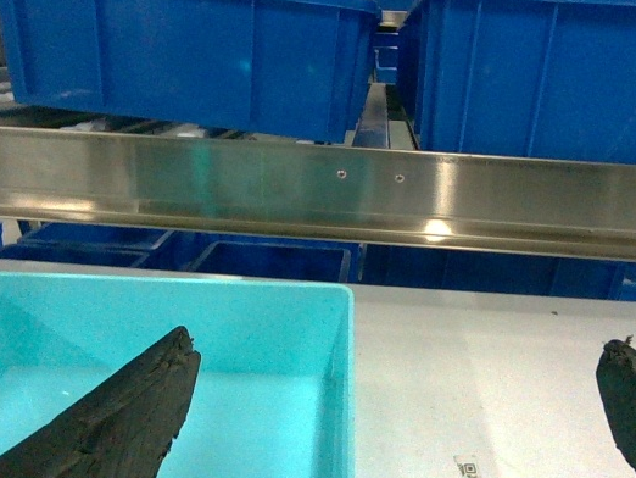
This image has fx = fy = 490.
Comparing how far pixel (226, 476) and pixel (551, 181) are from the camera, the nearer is pixel (226, 476).
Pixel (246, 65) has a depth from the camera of sixty centimetres.
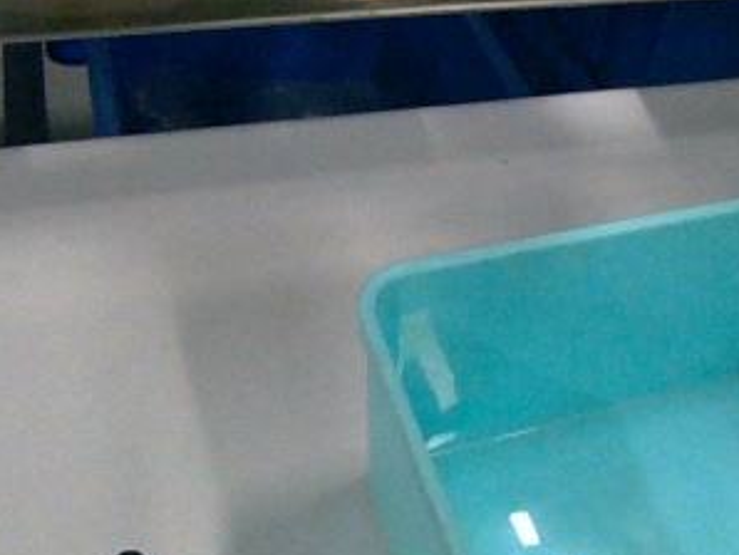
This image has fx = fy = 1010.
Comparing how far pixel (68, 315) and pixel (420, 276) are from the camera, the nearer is pixel (420, 276).
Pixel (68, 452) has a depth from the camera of thirty-three centimetres.
